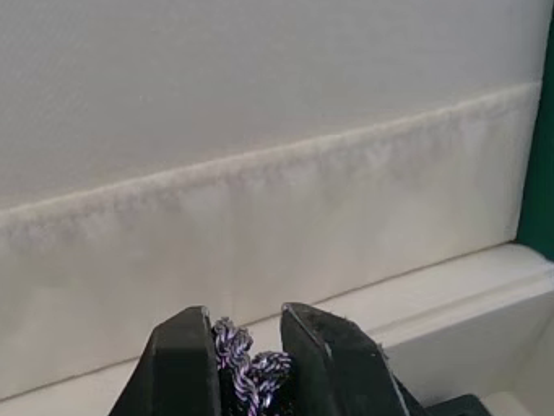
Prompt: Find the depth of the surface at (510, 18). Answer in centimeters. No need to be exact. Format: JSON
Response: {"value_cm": 18}

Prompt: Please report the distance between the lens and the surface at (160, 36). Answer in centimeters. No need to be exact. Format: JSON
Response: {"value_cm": 13}

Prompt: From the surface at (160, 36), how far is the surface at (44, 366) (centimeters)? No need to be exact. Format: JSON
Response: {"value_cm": 9}

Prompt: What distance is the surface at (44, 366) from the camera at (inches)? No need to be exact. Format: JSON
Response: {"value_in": 6}

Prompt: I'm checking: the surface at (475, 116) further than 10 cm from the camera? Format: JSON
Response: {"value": true}

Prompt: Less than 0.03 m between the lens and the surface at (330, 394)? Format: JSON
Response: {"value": false}

